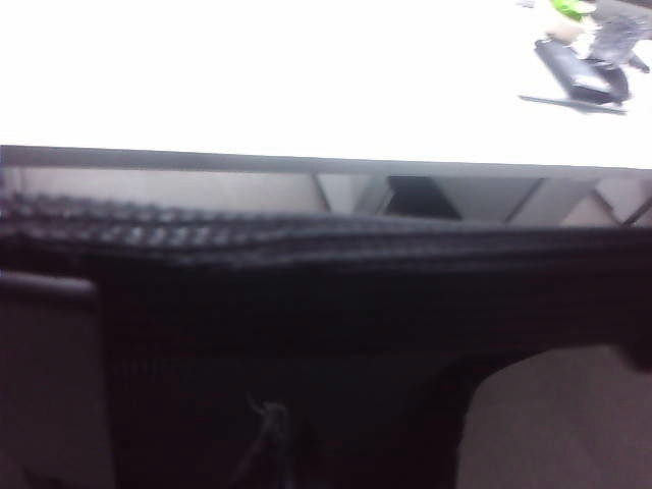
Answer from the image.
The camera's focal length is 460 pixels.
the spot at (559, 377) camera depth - 139 cm
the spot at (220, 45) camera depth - 56 cm
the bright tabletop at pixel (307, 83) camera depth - 57 cm
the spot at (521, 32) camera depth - 98 cm
